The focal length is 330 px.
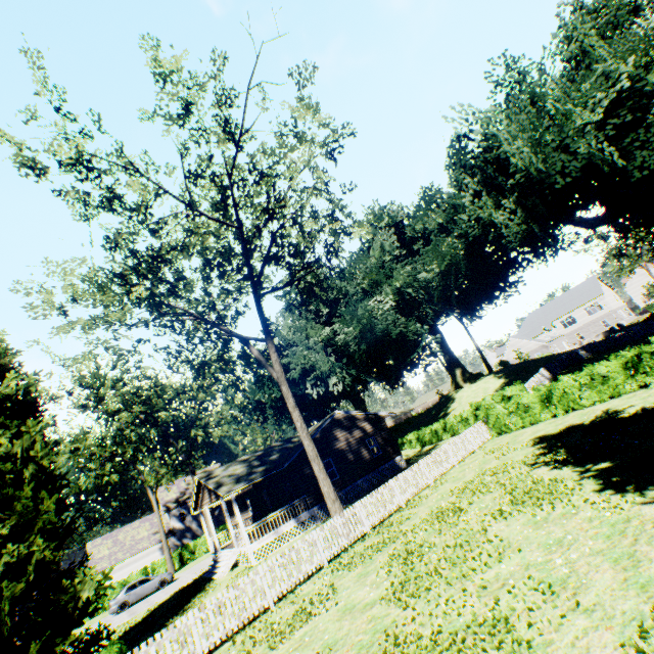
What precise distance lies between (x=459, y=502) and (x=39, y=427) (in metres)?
19.1

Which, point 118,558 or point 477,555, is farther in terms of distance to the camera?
point 118,558

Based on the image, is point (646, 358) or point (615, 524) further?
point (646, 358)

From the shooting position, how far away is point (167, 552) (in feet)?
117

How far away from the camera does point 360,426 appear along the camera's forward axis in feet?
95.3

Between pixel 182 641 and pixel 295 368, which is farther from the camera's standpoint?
pixel 295 368

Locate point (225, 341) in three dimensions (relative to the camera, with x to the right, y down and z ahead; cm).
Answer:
(-643, 94, 2069)

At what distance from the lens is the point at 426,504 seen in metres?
15.0

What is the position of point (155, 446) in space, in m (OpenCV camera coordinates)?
(-19.43, 13.52, 37.12)

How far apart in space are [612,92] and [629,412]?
16.9m

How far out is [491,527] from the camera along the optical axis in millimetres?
9570

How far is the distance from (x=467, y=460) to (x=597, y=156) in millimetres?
18031

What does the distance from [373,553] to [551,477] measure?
6.82 m

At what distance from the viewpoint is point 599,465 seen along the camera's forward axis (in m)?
10.1

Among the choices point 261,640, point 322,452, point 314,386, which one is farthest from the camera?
point 314,386

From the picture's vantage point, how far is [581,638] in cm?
475

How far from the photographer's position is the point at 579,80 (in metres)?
18.2

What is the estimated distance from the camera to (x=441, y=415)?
44.6 meters

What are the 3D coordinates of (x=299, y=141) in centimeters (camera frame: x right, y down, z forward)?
(-156, -1067, 1881)

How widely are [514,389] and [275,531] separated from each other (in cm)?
2157

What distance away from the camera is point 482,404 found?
98.3 ft

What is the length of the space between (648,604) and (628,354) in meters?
15.7

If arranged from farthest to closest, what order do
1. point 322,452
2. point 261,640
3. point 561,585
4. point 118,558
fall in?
point 118,558 > point 322,452 > point 261,640 > point 561,585
